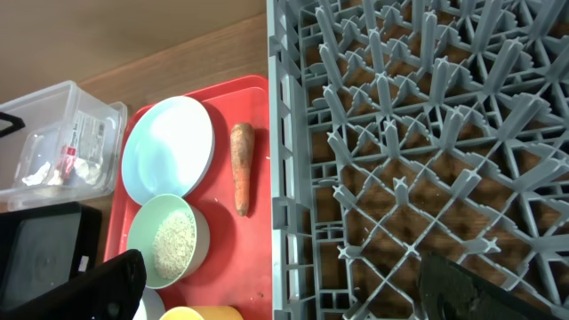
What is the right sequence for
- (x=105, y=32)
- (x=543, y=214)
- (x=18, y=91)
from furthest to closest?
(x=18, y=91), (x=105, y=32), (x=543, y=214)

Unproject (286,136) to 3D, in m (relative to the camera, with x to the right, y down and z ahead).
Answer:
(0.006, -0.025, 0.321)

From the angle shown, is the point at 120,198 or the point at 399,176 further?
the point at 120,198

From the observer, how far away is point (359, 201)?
0.324 m

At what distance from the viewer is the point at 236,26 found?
1.658 ft

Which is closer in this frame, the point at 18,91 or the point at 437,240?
the point at 437,240

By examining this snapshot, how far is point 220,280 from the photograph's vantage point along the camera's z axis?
37.0cm

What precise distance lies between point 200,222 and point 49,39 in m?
0.478

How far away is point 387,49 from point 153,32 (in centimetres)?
41.7

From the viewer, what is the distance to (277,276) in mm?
243

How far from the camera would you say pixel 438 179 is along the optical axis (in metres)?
0.292

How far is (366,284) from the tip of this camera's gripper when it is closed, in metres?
0.243

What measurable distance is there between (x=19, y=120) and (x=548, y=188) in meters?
0.651

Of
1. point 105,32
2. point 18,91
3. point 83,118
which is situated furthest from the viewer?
point 18,91

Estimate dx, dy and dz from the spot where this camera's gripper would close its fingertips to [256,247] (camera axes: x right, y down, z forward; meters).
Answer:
(-0.032, 0.077, 0.269)

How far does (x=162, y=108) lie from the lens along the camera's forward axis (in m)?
0.491

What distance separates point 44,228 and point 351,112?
0.603 metres

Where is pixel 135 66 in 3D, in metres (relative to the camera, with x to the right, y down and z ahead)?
(-0.302, -0.192, 0.592)

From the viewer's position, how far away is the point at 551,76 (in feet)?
0.924

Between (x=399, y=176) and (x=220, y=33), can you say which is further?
(x=220, y=33)

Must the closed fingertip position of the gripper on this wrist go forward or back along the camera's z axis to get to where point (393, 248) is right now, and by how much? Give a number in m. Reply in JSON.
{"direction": "forward", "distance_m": 0.203}

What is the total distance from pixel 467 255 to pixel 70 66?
0.769 metres

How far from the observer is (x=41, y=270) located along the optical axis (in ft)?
1.685

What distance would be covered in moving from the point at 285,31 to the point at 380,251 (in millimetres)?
285

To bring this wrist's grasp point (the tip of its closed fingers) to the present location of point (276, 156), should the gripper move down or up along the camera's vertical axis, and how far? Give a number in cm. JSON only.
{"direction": "up", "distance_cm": 3.8}

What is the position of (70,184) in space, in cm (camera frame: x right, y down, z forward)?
(-35.6, 4.3, 48.2)

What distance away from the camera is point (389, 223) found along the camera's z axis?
1.003ft
